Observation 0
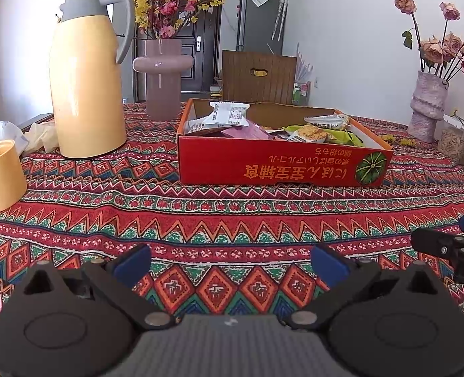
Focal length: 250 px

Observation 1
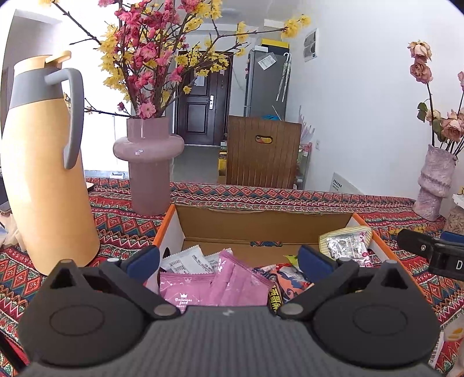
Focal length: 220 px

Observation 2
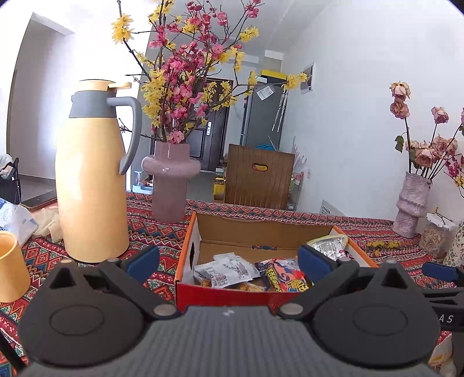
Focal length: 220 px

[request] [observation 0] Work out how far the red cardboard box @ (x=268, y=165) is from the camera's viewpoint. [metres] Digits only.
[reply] 0.327
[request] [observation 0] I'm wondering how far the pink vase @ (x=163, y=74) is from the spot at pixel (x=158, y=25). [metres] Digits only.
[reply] 0.123
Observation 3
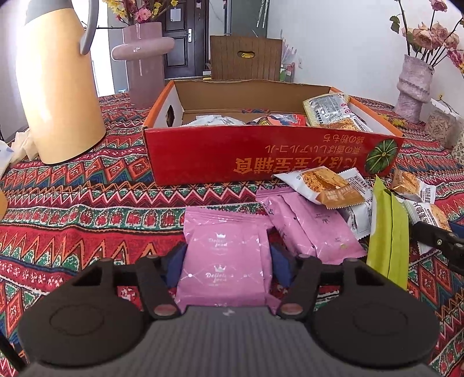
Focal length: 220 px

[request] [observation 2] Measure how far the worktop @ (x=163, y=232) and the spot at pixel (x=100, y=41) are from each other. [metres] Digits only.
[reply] 3.064
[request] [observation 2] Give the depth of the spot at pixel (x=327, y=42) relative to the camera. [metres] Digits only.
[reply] 1.559
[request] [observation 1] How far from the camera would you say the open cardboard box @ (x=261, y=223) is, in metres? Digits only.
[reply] 0.359
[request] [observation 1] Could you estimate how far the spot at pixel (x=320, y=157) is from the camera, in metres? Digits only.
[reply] 1.745
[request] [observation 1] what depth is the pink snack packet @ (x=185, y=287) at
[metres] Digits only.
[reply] 0.207
